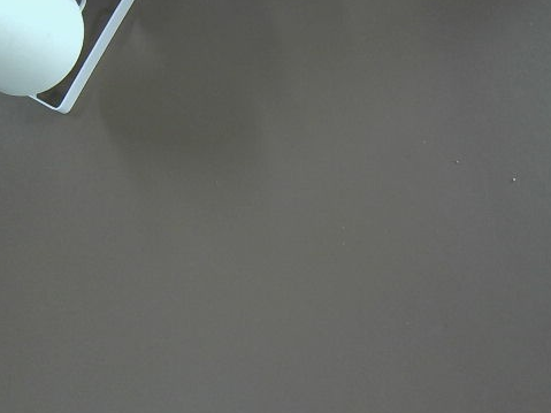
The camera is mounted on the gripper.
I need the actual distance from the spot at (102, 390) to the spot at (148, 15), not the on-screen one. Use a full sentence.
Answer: The straight-line distance between the spot at (102, 390) and the spot at (148, 15) is 277 millimeters.
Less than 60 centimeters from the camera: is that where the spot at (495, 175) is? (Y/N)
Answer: Y.
